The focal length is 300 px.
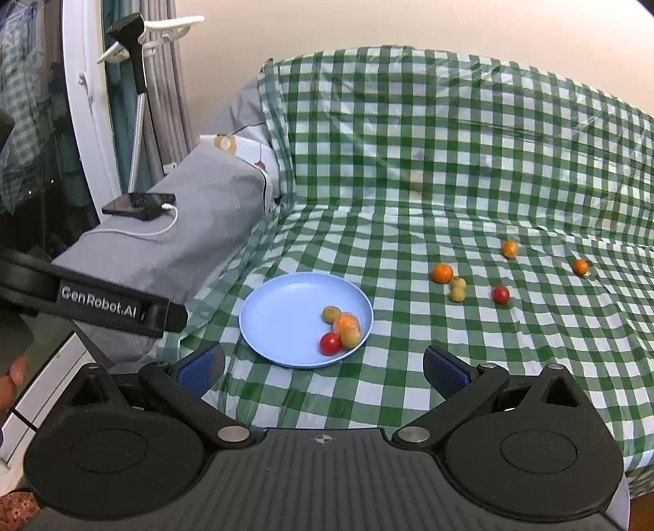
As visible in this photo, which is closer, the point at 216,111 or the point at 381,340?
the point at 381,340

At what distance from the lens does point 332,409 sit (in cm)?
34.6

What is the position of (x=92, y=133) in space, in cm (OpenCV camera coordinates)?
(-88.1, -53.4, 82.5)

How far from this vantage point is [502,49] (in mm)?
594

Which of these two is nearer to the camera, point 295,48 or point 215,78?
point 295,48

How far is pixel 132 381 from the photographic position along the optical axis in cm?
7.8

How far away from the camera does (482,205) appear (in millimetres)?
723

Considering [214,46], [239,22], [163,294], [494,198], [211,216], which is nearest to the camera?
[163,294]

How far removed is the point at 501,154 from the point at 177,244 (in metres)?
0.764

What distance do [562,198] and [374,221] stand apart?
54.3 centimetres

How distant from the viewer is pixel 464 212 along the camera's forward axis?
2.384ft

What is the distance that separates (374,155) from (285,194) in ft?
0.823

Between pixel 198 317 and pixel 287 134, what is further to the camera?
pixel 287 134

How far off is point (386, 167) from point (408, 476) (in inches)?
30.75

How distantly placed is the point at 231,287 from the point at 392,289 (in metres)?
0.278

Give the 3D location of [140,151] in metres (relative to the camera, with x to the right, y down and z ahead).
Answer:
(-0.604, -0.403, 0.821)

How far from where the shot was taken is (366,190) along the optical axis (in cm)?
78.9

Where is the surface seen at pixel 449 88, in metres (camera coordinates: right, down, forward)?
(0.313, -0.462, 0.615)

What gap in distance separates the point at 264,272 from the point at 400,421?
1.127ft

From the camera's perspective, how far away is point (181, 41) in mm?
838

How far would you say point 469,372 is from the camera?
0.293 ft

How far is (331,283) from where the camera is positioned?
20.48 inches

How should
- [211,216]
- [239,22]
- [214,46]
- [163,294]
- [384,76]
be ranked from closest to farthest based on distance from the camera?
[163,294] < [211,216] < [384,76] < [239,22] < [214,46]
